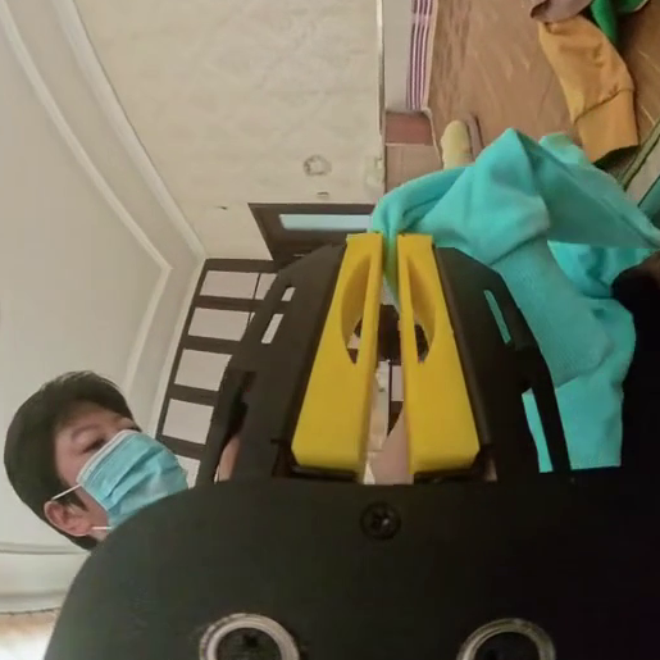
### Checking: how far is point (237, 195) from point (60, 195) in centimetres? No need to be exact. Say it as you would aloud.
One hundred sixty-two centimetres.

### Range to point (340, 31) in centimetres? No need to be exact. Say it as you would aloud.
One hundred sixty-six centimetres.

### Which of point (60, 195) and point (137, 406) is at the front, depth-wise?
Point (60, 195).

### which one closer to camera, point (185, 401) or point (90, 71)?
Point (90, 71).

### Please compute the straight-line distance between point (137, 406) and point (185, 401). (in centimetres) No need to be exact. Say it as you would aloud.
Fifty-one centimetres.

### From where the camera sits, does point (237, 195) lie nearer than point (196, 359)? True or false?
True.

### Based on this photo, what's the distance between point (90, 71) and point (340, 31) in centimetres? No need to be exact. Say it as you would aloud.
Two hundred six centimetres.

